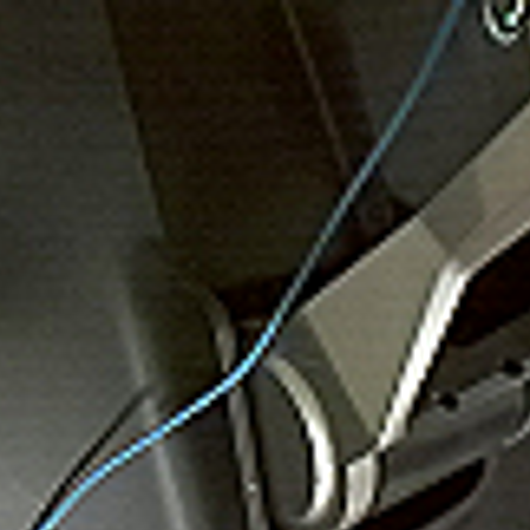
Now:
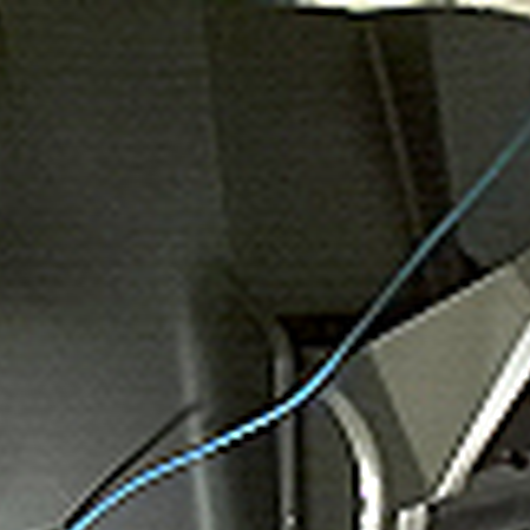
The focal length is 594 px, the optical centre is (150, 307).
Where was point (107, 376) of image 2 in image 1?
[55, 373]
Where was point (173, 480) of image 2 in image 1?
[136, 465]
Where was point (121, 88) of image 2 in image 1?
[26, 82]
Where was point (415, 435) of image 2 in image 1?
[353, 388]
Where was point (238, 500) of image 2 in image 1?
[201, 473]
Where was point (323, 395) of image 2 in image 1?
[266, 363]
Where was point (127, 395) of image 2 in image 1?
[78, 389]
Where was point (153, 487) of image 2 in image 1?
[118, 474]
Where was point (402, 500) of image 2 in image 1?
[348, 456]
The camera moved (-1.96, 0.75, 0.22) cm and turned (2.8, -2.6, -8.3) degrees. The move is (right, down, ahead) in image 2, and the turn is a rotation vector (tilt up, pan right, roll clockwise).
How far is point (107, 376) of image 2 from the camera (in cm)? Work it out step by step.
In image 1: (55, 373)
Lens distortion: small
Corrected for the turn = (55, 373) rotated by (-2.8, 2.6, 8.3) degrees = (71, 389)
Disparity in x = 71 - 107 = -36 px
Pixels from centre = 71 - 150 = -79 px
Depth = (focal length · move right - pixels from centre · move ahead) / disparity = (594 · (-1.96) - (-79) · 0.22) / (-36) = (-1164.24 - (-17.38)) / (-36) = -1146.86 / (-36) = 31.9 cm
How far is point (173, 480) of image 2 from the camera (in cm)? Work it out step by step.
In image 1: (136, 465)
Lens distortion: small
Corrected for the turn = (136, 465) rotated by (-2.8, 2.6, 8.3) degrees = (138, 494)
Disparity in x = 138 - 173 = -35 px
Pixels from centre = 138 - 150 = -12 px
Depth = (focal length · move right - pixels from centre · move ahead) / disparity = (594 · (-1.96) - (-12) · 0.22) / (-35) = (-1164.24 - (-2.64)) / (-35) = -1161.6 / (-35) = 33.2 cm
